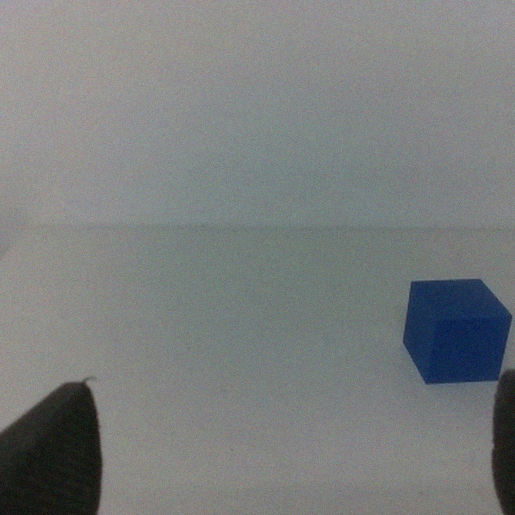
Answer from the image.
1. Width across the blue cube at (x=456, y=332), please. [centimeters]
I'd put it at 7.0 centimeters.
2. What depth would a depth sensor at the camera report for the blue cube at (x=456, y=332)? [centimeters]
The camera is 41.3 centimeters from the blue cube at (x=456, y=332).
